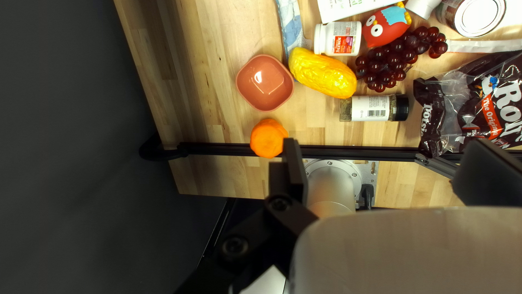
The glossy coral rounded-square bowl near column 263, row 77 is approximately 4 inches in width.
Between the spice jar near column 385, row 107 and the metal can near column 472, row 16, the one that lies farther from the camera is the spice jar.
